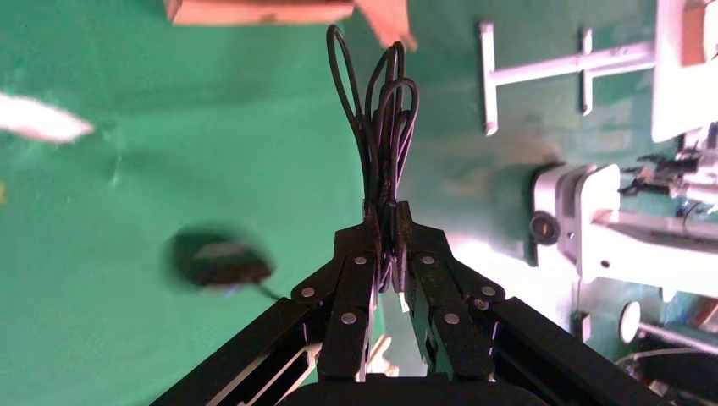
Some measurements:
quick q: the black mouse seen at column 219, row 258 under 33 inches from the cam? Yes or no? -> yes
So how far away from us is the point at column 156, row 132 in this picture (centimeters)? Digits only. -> 34.5
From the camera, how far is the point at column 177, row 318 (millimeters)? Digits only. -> 373
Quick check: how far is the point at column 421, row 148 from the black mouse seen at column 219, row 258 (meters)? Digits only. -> 0.303
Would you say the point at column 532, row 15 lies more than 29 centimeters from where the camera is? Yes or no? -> yes
